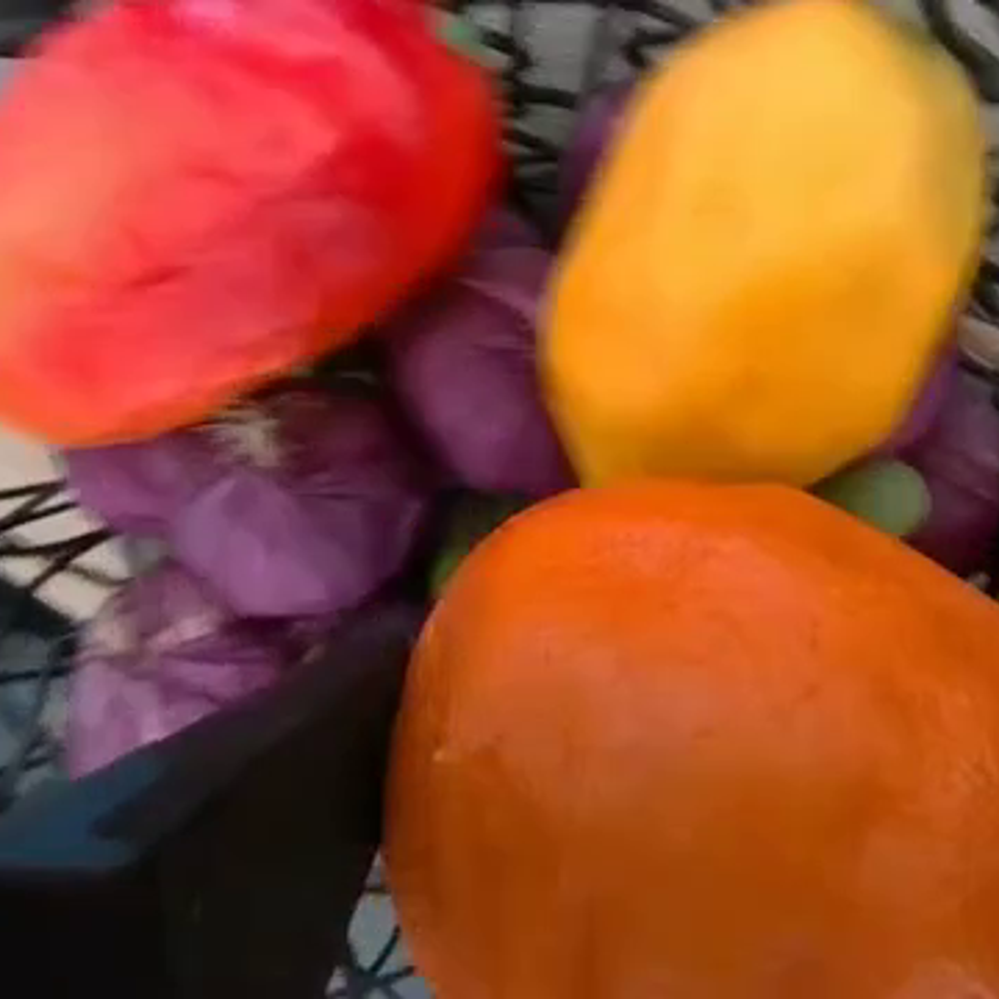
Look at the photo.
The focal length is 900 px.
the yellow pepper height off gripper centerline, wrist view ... 0.05 m up
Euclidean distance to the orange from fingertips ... 0.03 m
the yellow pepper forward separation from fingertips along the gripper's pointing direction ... 0.02 m
